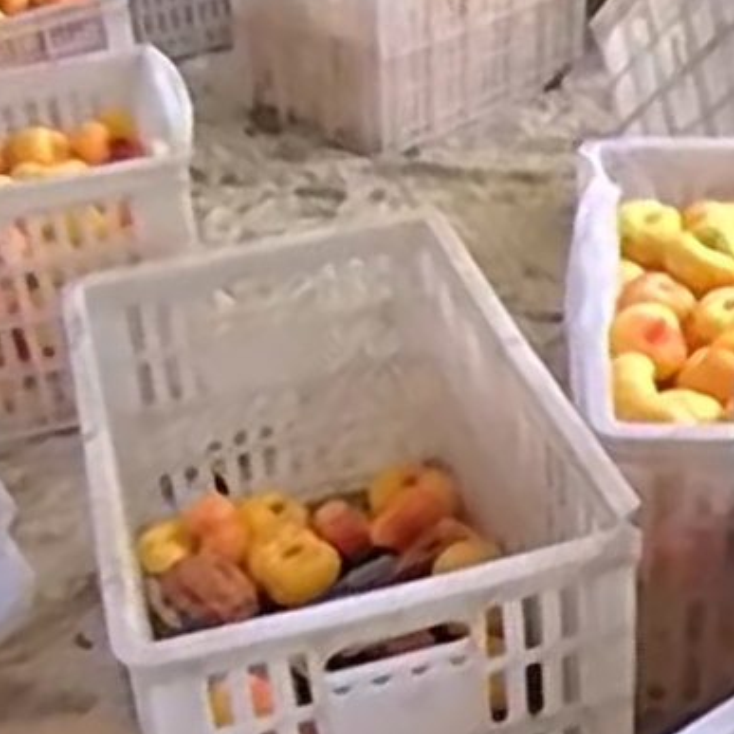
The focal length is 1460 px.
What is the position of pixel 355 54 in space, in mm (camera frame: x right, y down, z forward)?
(-15, -420, 1936)

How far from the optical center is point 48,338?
1464mm

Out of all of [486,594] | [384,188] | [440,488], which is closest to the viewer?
[486,594]

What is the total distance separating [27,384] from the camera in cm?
148.4

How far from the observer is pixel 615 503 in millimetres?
921

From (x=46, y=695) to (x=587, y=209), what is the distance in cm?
61.4

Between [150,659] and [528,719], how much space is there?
26.6cm

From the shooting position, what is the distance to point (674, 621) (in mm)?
1103

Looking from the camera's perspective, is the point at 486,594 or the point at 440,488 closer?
the point at 486,594

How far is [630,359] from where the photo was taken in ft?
3.710

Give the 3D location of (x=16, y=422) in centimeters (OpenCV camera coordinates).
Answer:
(-36.0, 5.6, 149.1)

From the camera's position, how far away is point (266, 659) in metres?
0.885

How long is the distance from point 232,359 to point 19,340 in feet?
0.886

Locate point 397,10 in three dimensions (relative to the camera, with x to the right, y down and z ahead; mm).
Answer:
(40, -476, 1923)

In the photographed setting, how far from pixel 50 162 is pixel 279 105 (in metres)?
0.608

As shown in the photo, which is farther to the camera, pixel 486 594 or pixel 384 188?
pixel 384 188

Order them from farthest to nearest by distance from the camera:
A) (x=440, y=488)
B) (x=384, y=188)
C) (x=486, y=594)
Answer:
(x=384, y=188) > (x=440, y=488) > (x=486, y=594)

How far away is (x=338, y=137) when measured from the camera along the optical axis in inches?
79.43

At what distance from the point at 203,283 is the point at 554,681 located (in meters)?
0.484

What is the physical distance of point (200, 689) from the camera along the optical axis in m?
0.889

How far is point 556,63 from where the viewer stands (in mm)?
2158

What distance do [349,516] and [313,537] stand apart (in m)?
0.047
